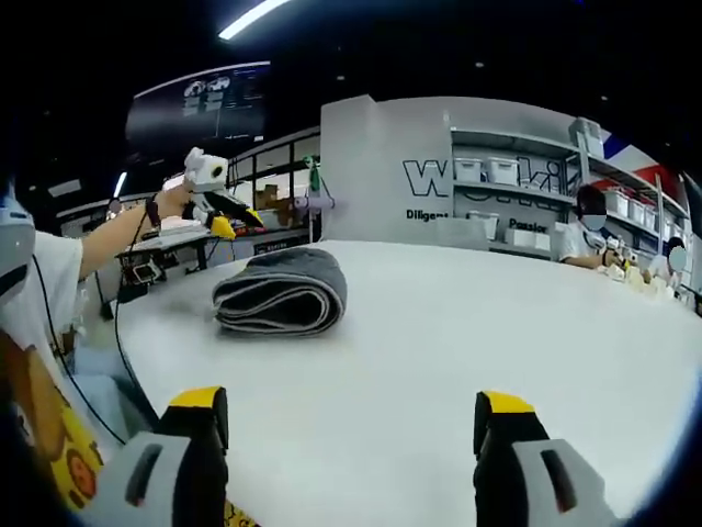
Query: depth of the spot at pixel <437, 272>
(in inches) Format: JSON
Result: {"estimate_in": 24.0}
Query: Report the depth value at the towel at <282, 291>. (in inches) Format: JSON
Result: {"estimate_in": 11.1}
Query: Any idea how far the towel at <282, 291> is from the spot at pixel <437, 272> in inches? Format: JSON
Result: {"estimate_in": 18.1}
